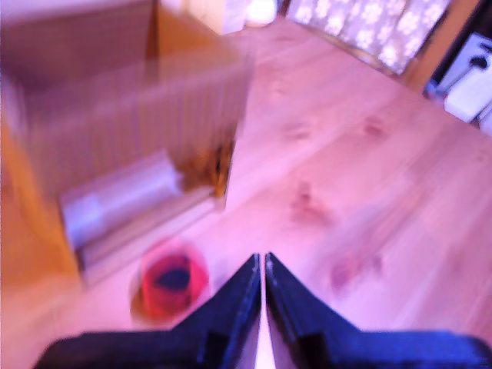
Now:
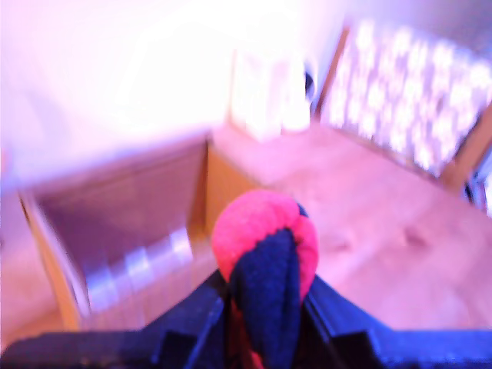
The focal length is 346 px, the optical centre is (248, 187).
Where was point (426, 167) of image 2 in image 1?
[389, 63]
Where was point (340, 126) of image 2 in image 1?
[306, 21]
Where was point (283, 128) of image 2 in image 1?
[246, 21]
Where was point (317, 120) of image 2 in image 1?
[283, 14]
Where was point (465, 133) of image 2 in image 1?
[431, 26]
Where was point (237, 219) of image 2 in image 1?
moved
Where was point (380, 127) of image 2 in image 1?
[347, 23]
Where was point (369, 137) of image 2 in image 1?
[335, 32]
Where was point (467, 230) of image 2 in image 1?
[423, 121]
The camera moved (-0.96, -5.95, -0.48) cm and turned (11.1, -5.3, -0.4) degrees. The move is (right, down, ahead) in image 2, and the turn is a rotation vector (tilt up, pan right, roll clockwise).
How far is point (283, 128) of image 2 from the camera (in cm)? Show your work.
Same point in image 1: (246, 21)
Lens distortion: small
Without the rotation = (246, 21) rotated by (-11.1, 5.3, 0.4) degrees = (278, 97)
Shift in y = 97 - 128 = -31 px
Pixels from centre = 97 - 187 = -90 px
Depth = (focal length * move down - pixels from centre * move ahead) / shift = (346 * (-5.95) - (-90) * (-0.48)) / (-31) = (-2058.7 - 43.2) / (-31) = -2101.9 / (-31) = 67.8 cm
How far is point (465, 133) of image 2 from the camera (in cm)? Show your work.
Same point in image 1: (431, 26)
Lens distortion: small
Without the rotation = (431, 26) rotated by (-11.1, 5.3, 0.4) degrees = (461, 97)
Shift in y = 97 - 133 = -36 px
Pixels from centre = 97 - 187 = -90 px
Depth = (focal length * move down - pixels from centre * move ahead) / shift = (346 * (-5.95) - (-90) * (-0.48)) / (-36) = (-2058.7 - 43.2) / (-36) = -2101.9 / (-36) = 58.4 cm
